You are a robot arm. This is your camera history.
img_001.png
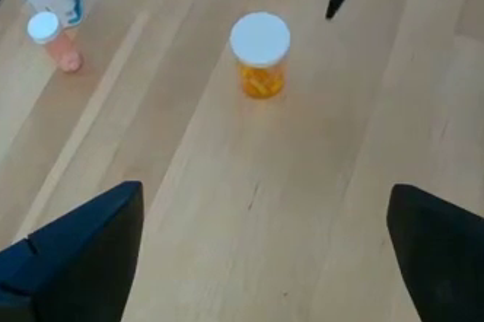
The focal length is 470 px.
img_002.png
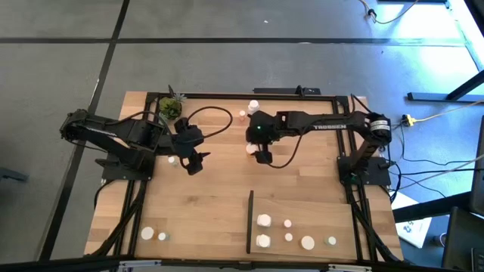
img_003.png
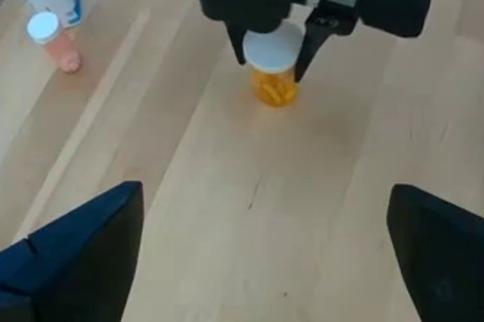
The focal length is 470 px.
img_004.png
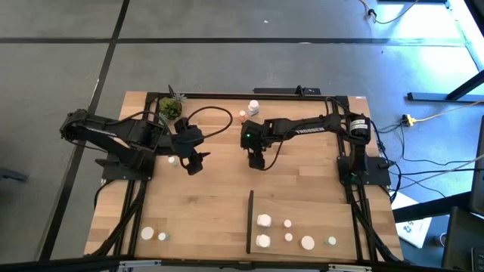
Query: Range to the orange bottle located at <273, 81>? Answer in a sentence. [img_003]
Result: The distance from the camera to the orange bottle located at <273, 81> is 36.9 cm.
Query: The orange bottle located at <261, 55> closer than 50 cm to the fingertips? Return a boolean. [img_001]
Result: True
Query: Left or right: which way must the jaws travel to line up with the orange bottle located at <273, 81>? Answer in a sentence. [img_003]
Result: To reach the orange bottle located at <273, 81>, the hand has to go right.
